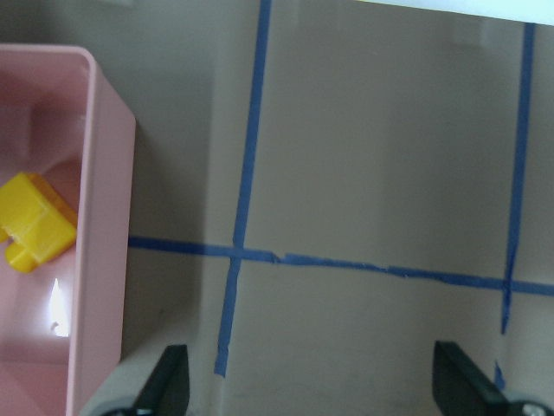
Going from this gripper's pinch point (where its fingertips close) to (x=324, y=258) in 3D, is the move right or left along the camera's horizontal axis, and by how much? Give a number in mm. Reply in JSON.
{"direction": "right", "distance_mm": 28}

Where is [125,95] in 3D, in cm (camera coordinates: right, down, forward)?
(-13.6, -9.9, 35.7)

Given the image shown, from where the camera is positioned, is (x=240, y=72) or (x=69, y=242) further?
(x=240, y=72)

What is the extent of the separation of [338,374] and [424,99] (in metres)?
0.253

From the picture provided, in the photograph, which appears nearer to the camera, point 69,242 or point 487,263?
point 69,242

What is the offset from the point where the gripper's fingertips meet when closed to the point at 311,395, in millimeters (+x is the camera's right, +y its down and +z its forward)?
(16, 102, 183)

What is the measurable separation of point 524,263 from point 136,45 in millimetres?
394

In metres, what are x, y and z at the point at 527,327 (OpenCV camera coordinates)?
(0.217, 0.104, 0.349)

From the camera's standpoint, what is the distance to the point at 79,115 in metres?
0.353

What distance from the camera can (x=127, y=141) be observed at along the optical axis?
0.324 metres

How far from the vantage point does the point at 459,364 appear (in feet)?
0.415

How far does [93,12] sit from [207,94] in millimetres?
128

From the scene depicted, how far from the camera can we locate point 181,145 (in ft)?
1.163

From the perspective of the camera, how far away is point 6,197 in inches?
12.46

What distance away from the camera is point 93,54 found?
359mm

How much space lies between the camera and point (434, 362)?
0.475ft

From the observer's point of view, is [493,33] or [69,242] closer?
[69,242]

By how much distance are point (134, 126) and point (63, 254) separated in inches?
4.95

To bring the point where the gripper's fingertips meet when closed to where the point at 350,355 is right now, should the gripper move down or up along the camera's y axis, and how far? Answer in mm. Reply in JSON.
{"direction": "down", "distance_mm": 69}

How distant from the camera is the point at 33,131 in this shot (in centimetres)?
35.2

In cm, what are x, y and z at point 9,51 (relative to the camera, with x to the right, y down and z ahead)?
(-17.1, -9.9, 25.4)

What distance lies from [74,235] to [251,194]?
0.148 m

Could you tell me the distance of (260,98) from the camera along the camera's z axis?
0.358m

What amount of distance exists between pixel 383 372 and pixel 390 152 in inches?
7.50

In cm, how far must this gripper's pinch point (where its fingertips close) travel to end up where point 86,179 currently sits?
16.9
